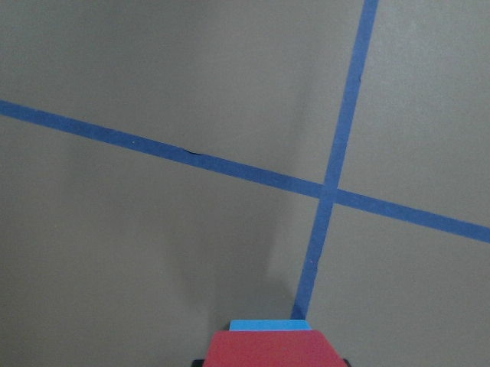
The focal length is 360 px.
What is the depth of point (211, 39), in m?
0.247
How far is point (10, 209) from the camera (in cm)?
23.7
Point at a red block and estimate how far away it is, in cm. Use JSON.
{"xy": [269, 349], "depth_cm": 15.1}
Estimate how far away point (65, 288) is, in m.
0.234
